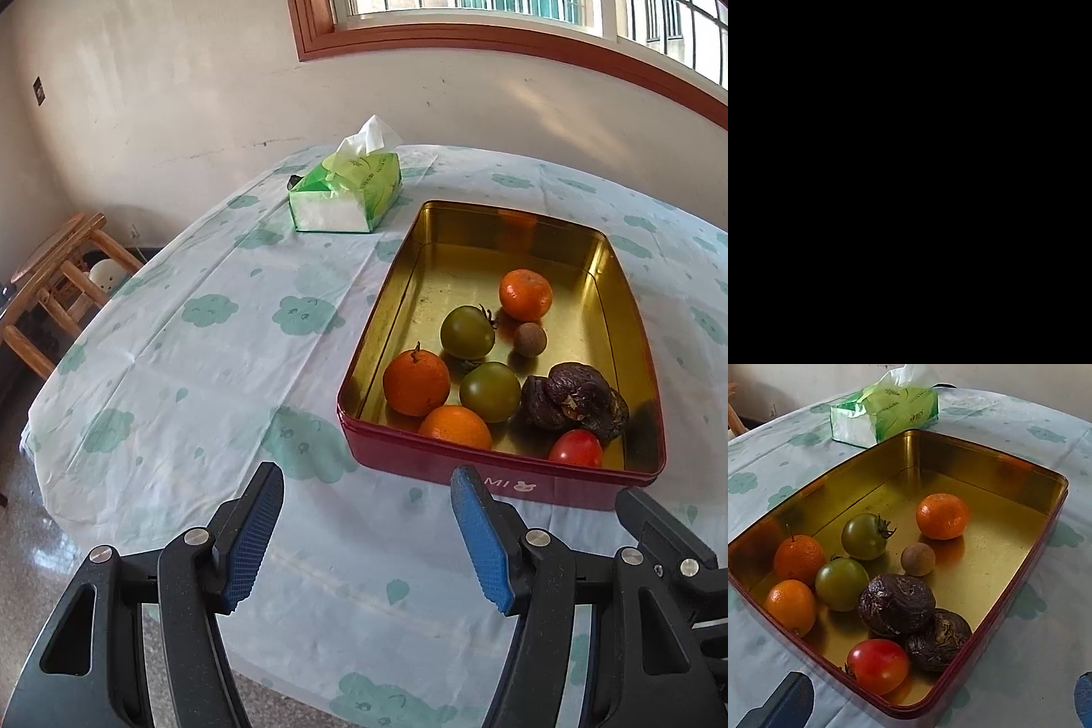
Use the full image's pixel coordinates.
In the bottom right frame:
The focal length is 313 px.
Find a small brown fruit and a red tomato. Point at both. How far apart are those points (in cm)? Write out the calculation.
Small brown fruit: pixel (917, 558), depth ≈ 22.0 cm
Red tomato: pixel (878, 666), depth ≈ 15.9 cm
Offset in the image plane ≈ 6.3 cm
Depth offset = 22.0 - 15.9 = 6.1 cm
Straight-line distance = sqrt(offset in the image plane^2 + depth offset^2) = sqrt(6.3^2 + 6.1^2) = 8.8 cm
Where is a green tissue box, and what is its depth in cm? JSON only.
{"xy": [886, 411], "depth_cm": 34.4}
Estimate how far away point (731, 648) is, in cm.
18.4
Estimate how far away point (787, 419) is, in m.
0.47
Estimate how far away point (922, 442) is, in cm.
30.5
